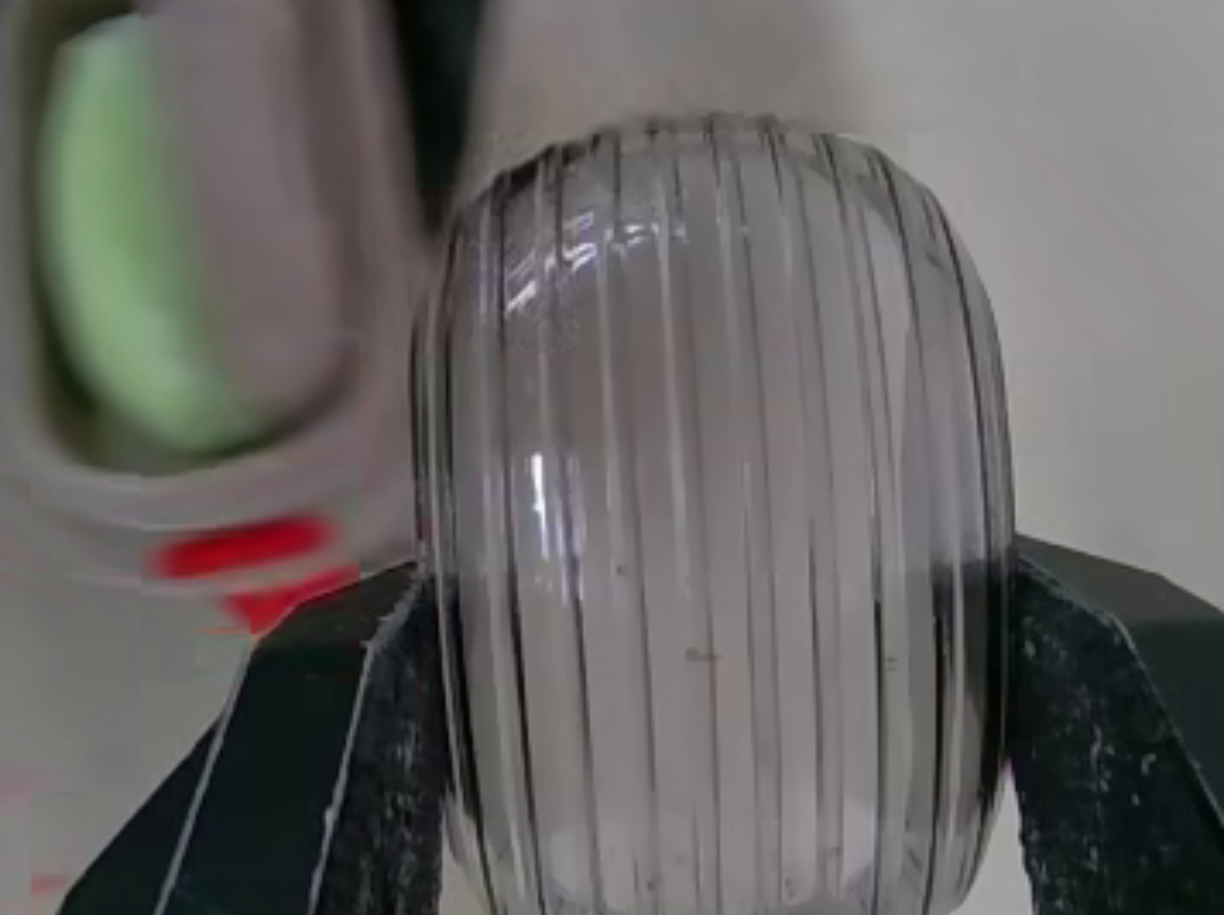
From one end to the other, the green soap is roughly 4.7 centimetres.
The green soap has a depth from the camera of 14.3 centimetres.
